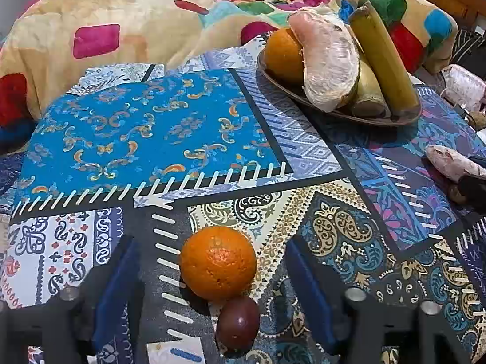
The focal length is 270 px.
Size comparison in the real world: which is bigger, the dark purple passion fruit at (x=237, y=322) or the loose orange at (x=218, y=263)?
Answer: the loose orange
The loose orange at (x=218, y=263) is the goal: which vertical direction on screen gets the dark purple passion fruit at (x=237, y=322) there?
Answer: up
